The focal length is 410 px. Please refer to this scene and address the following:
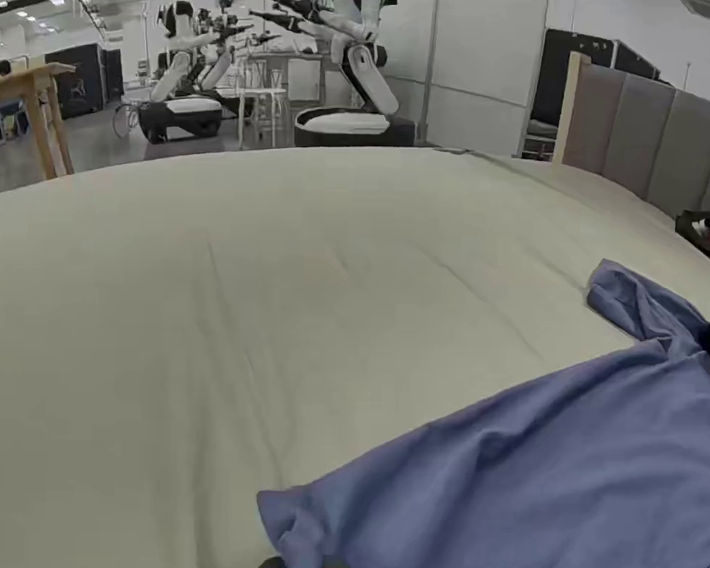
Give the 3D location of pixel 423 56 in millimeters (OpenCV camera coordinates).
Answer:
(606, -1918, 3161)

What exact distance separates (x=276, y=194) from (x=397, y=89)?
136.35 inches

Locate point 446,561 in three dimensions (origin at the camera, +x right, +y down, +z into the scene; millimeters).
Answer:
(41, 110, 139)

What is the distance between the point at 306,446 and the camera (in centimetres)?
19.3

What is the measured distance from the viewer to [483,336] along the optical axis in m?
0.301

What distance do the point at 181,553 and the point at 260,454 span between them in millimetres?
64

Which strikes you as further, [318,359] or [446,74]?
[446,74]

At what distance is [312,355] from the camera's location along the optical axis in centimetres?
25.7

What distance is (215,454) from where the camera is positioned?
0.593 feet

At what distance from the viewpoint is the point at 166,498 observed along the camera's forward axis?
154 millimetres

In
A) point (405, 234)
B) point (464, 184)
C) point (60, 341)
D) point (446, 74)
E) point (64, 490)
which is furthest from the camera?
point (446, 74)

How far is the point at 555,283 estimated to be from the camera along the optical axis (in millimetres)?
410

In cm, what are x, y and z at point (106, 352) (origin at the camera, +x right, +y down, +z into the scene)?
(-16.6, 3.9, 23.9)

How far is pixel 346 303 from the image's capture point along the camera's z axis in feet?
1.042

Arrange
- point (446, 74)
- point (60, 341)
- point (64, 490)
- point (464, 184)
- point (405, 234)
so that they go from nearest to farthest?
point (64, 490)
point (60, 341)
point (405, 234)
point (464, 184)
point (446, 74)

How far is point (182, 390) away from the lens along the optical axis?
0.710ft

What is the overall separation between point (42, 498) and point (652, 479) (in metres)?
0.327

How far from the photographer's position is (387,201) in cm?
56.6

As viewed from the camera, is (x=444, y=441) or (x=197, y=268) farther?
(x=197, y=268)

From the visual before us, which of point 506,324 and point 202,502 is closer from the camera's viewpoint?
point 202,502

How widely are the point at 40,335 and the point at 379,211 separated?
402 mm

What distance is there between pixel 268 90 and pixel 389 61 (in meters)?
1.356

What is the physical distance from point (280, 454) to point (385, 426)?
5.9cm
